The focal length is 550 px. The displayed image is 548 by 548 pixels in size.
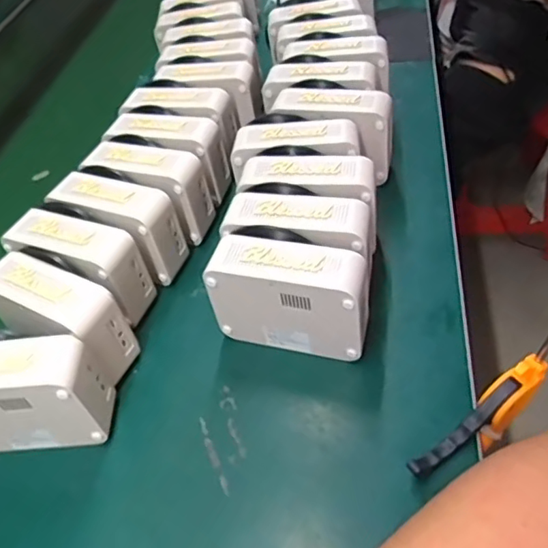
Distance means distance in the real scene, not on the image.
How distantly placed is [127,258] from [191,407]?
0.14 metres

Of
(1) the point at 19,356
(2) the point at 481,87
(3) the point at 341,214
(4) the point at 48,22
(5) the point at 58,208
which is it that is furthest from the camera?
(4) the point at 48,22

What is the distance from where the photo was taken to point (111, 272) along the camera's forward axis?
0.47 m

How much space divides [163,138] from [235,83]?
120 millimetres

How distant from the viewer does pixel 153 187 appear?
0.52 metres

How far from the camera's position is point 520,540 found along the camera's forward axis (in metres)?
0.32

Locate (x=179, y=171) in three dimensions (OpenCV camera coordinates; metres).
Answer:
(-0.092, -0.100, 0.522)

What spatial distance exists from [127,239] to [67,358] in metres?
0.12

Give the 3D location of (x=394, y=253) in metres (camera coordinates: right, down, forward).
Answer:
(0.119, -0.021, 0.548)

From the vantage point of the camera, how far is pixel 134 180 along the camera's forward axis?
0.53m

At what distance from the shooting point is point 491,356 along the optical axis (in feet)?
4.51

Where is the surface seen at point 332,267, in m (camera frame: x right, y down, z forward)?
(0.044, -0.006, 0.420)

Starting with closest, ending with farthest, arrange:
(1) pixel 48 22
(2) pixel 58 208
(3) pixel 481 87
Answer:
(2) pixel 58 208 → (3) pixel 481 87 → (1) pixel 48 22

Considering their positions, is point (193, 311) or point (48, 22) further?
point (48, 22)

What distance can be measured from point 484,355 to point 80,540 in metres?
1.16

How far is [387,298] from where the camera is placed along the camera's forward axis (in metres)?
0.52

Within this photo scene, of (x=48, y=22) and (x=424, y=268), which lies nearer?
(x=424, y=268)

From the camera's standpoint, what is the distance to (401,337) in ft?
1.62

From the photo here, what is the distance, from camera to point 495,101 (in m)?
1.09

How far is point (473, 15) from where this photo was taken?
3.250ft

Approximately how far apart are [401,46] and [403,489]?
0.67m

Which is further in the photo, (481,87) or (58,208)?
(481,87)

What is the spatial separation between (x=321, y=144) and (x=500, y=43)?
2.327ft
